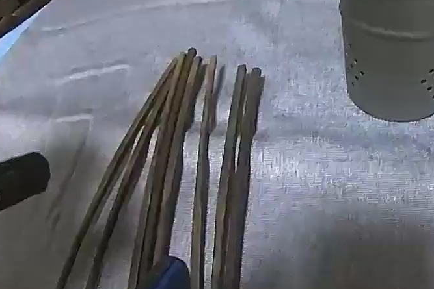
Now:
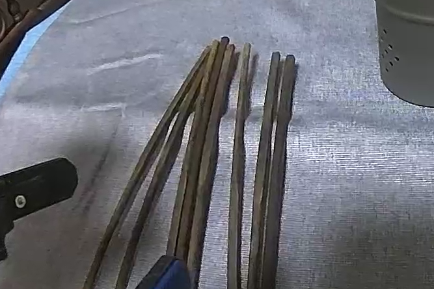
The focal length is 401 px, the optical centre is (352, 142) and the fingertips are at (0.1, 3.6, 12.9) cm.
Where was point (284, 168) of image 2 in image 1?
[247, 183]
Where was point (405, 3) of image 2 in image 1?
[369, 17]
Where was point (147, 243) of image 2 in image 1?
[112, 258]
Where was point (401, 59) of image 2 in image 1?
[366, 73]
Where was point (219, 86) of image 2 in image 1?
[185, 99]
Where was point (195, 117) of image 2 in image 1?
[160, 130]
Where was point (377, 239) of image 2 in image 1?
[339, 259]
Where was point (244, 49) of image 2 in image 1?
[210, 62]
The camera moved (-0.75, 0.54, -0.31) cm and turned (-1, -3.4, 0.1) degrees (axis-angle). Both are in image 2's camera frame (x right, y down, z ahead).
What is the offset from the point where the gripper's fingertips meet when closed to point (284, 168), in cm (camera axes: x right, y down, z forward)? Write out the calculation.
In image 1: (247, 183)
Lens distortion: too large to triangulate
Depth ~ 24.2 cm
Right of the camera = (x - centre x) * depth / focal length = (284 - 352) * 24.2 / 401 = -4.1 cm
Down from the camera = (y - centre y) * depth / focal length = (168 - 142) * 24.2 / 401 = 1.6 cm
From the fingertips = (right, down, depth) - fingertips = (-4.1, 1.6, 24.2) - (0.1, 3.6, 12.9) = (-4.2, -2.0, 11.3) cm
If I closed now, would that point be between the fingertips? no
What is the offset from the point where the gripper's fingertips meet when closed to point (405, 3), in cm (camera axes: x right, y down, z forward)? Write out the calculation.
In image 1: (369, 17)
Lens distortion: too large to triangulate
Depth ~ 20.9 cm
Right of the camera ~ 2.9 cm
Down from the camera ~ -7.6 cm
From the fingertips = (right, down, depth) - fingertips = (2.9, -7.6, 20.9) - (0.1, 3.6, 12.9) = (2.8, -11.2, 8.0) cm
If I closed now, would that point be between the fingertips? no
